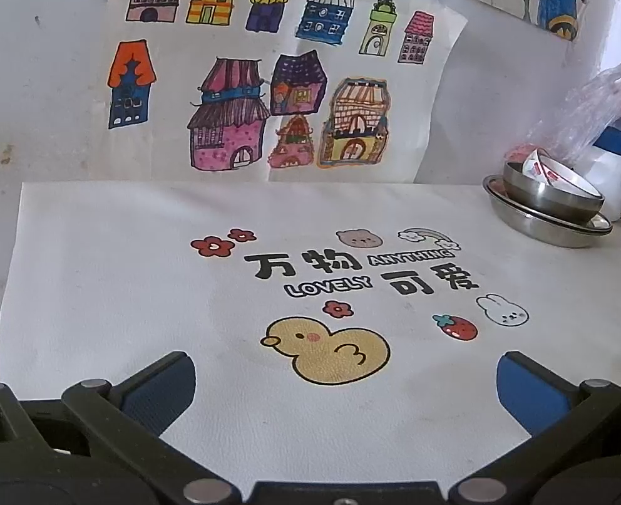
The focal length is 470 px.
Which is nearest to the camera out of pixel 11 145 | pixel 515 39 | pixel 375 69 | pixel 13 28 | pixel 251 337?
pixel 251 337

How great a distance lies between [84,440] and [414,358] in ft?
0.72

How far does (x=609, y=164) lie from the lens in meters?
0.54

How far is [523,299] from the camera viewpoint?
13.93 inches

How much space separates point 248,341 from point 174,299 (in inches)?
2.29

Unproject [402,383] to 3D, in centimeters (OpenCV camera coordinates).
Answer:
(5.0, 7.3, 25.0)

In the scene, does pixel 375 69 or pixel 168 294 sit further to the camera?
pixel 375 69

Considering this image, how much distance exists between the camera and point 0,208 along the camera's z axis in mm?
386

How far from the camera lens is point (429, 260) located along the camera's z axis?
0.39 metres

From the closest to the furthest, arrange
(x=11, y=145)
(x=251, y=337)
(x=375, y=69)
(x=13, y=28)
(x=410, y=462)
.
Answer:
(x=410, y=462) < (x=251, y=337) < (x=13, y=28) < (x=11, y=145) < (x=375, y=69)

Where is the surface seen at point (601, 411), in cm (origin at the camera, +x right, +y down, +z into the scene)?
(5.5, 3.1, 7.4)

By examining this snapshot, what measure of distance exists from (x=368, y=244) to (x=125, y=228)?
0.664 feet

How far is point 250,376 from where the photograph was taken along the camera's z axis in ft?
0.78

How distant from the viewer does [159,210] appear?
1.261 ft

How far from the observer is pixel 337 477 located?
0.618 ft

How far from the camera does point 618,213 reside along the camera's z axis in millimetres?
578

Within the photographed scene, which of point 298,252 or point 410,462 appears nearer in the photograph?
point 410,462

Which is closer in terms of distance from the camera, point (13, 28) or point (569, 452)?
point (569, 452)

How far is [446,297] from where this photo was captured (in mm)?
339

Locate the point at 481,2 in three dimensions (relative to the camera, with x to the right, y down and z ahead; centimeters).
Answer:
(20.8, -31.1, 49.4)

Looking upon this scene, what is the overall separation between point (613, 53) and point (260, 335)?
2.402ft

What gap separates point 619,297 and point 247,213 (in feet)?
1.19

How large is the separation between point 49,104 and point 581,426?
445 millimetres
